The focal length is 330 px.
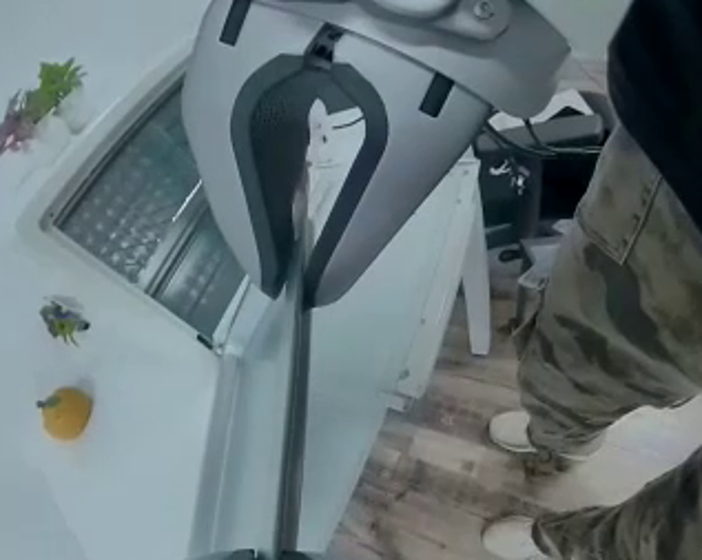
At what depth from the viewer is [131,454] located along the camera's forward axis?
0.33 metres

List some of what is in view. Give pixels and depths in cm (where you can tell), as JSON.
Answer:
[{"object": "potted plant", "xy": [40, 96]}, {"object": "wire rack", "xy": [140, 220]}, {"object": "small orange fruit", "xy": [65, 415], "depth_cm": 39.3}]

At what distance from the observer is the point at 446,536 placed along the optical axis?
755 mm

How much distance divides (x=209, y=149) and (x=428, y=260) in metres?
0.28

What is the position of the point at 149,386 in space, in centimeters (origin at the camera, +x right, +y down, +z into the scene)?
(-28.8, 14.1, 40.6)

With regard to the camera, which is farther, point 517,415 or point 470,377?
point 470,377

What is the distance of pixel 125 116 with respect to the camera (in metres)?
0.26

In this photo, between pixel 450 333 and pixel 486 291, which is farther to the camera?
pixel 450 333

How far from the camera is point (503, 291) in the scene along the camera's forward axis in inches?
46.74

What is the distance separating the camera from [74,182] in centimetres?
22.6

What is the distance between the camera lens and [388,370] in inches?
11.55

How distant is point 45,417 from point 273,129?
1.958 ft

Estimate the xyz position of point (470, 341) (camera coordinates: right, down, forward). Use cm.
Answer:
(36.4, 17.2, 101.7)

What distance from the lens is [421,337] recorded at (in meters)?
0.30

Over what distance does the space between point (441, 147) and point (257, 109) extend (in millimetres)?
61

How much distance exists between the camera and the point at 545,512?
0.73 m

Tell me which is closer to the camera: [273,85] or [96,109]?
[273,85]

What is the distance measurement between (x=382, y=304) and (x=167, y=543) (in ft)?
1.13
